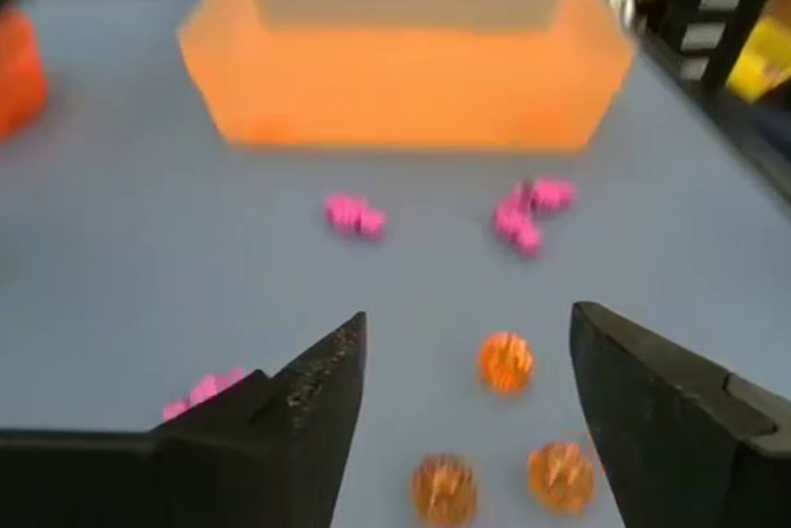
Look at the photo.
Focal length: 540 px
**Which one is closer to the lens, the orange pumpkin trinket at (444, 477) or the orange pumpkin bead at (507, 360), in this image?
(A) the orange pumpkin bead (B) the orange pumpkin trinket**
B

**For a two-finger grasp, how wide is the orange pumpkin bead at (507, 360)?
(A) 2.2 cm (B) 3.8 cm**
A

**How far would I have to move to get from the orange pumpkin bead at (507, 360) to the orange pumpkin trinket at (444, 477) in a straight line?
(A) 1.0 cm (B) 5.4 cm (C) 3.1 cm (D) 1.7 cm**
B

